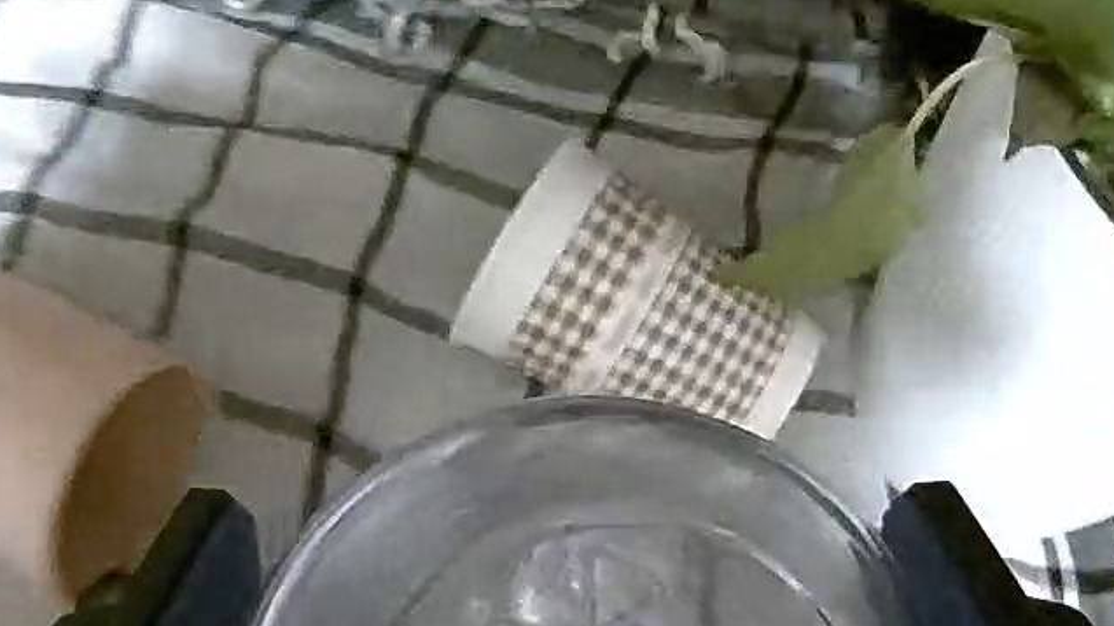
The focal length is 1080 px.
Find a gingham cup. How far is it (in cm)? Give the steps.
Position in the image: (640, 313)
Endpoints: (500, 232), (789, 413)
Apparent size = √((789 − 500)² + (413 − 232)²) = 341 px
True size ≈ 8.9 cm
Depth = focal length × true size / apparent size = 1080 × 8.9 / 341 = 28.2 cm
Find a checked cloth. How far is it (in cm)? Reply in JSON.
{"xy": [25, 139], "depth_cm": 34.4}
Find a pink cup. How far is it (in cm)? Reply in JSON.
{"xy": [11, 399], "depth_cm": 22.0}
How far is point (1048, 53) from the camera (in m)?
0.18
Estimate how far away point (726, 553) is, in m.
0.11
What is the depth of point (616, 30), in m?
0.38
